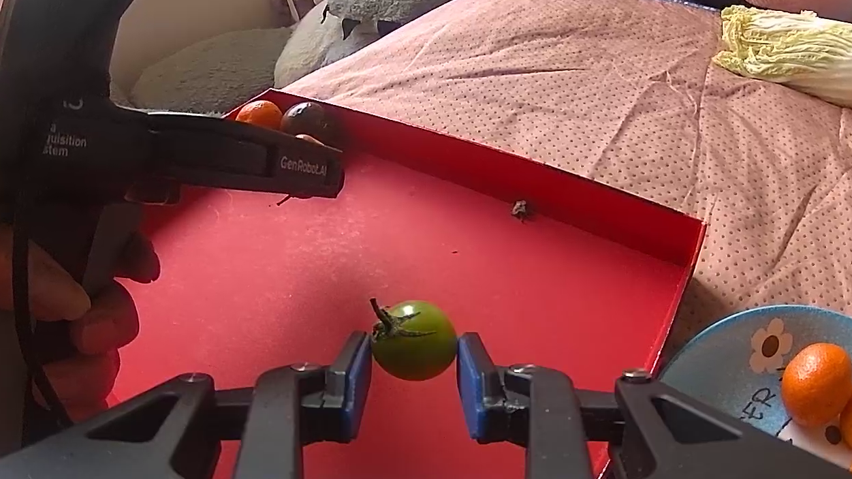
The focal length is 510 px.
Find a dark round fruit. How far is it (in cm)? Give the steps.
Location: (311, 119)
Endpoints: (285, 112), (339, 129)
Apparent size = √((339 − 285)² + (129 − 112)²) = 57 px
True size ≈ 4.1 cm
Distance = focal length × true size / apparent size = 510 × 4.1 / 57 = 36.7 cm
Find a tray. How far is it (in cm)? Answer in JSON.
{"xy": [576, 288], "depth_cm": 25.0}
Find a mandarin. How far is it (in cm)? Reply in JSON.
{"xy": [818, 377], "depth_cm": 16.2}
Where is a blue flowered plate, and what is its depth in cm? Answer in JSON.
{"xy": [731, 365], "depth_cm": 19.6}
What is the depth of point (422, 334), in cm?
13.6
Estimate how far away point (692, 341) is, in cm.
18.9
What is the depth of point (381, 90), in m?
0.418
